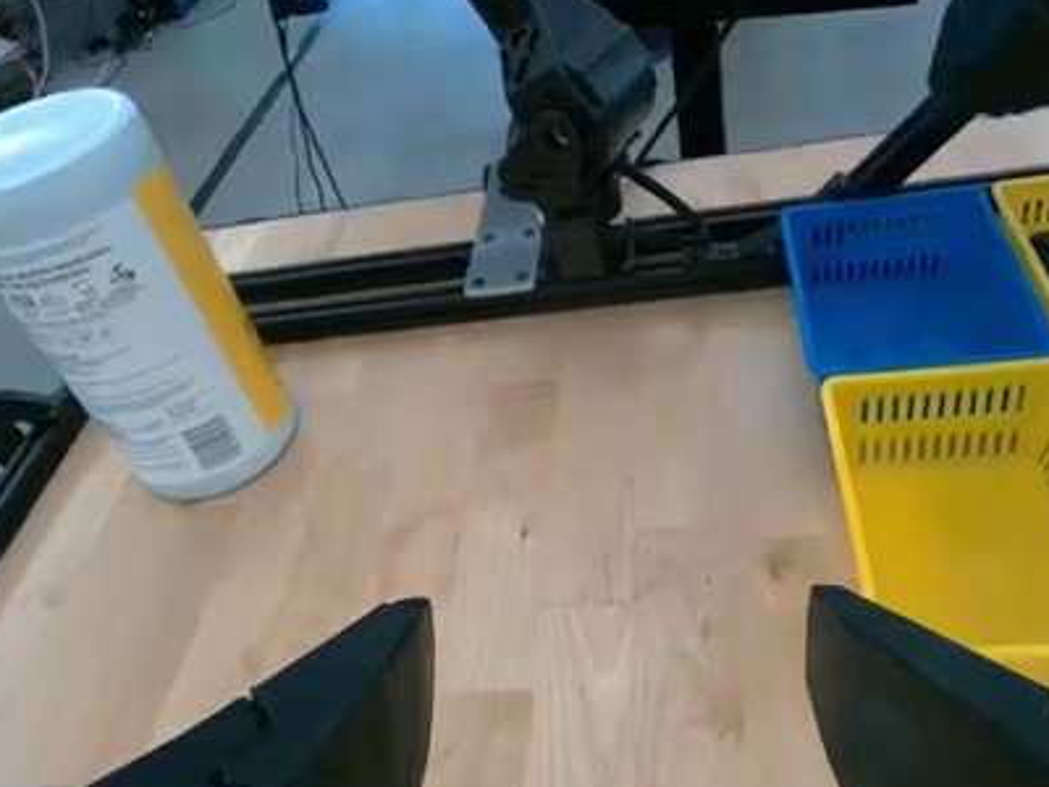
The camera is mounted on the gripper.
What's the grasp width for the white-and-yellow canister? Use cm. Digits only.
9.8
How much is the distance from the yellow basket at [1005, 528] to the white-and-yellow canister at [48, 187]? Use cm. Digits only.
46.3
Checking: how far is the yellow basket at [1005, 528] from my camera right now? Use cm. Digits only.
39.2
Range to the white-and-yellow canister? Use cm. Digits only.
37.8
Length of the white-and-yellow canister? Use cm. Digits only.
22.4
